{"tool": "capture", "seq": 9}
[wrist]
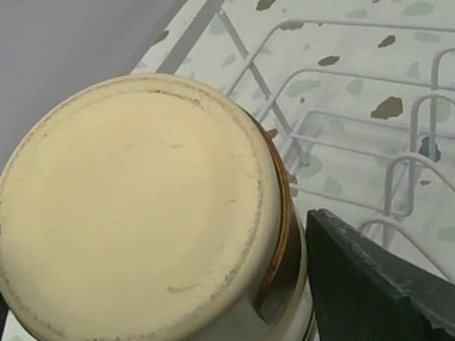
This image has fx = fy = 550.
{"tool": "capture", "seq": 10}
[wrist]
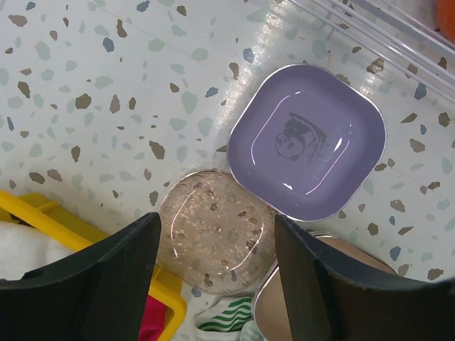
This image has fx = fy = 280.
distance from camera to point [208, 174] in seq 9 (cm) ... 11.4
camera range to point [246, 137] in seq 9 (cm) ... 11.7
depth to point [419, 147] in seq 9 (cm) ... 30.1
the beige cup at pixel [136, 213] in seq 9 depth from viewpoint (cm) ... 11.2
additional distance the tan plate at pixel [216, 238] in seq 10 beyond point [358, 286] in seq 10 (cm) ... 28.4
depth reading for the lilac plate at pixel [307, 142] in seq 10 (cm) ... 31.6
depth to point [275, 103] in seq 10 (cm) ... 30.8
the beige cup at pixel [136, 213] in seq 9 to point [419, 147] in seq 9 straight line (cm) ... 22.6
